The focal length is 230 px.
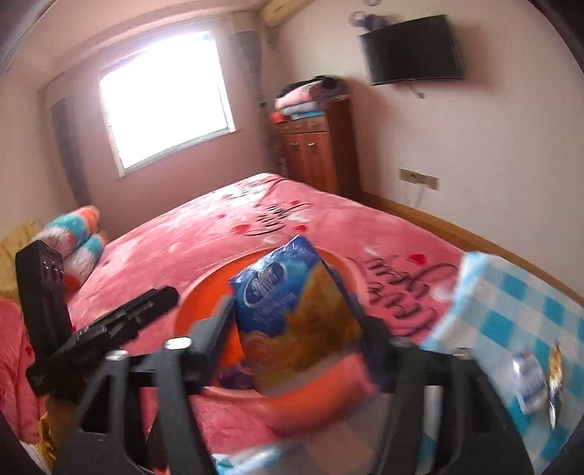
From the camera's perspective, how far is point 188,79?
187.4 centimetres

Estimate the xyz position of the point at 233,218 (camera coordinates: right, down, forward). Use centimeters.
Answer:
(-28.6, -11.0, 102.6)

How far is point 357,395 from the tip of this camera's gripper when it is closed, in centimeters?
20.1

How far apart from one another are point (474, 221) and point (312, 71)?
6.486 ft

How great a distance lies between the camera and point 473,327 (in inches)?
9.38

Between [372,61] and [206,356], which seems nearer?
[206,356]

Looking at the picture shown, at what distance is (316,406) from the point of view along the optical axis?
0.171 meters

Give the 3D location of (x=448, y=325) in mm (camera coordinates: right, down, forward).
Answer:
(228, 124, 259)

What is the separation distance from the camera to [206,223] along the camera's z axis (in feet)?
3.484

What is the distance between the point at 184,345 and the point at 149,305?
7.4 centimetres

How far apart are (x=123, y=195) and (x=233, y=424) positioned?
2606mm

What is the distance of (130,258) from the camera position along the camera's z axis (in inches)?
37.37

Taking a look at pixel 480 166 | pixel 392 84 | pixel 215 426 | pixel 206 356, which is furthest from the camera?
pixel 392 84

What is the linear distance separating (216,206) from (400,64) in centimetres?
148.6

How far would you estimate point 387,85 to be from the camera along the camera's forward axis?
1233mm

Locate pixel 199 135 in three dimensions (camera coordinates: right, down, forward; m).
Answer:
(-1.096, -1.232, 2.224)

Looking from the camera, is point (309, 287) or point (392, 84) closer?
point (309, 287)

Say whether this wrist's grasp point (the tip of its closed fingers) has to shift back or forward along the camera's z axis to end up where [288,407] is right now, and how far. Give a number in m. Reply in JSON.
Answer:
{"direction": "forward", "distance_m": 0.021}

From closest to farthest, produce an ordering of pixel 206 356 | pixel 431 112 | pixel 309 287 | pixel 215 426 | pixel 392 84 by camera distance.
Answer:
pixel 206 356, pixel 309 287, pixel 215 426, pixel 431 112, pixel 392 84

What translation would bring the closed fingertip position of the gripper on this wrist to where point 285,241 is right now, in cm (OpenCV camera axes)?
(-3.0, -3.7, 62.0)

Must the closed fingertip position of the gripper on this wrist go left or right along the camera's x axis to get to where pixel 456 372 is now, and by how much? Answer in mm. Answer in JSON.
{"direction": "right", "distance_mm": 58}

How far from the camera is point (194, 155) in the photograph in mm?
2224

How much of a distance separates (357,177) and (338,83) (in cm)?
90.2

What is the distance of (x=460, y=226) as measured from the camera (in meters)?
1.259

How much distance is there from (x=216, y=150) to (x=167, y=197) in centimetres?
78.4

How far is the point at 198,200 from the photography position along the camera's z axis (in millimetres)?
1497

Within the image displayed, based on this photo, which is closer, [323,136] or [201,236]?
[201,236]
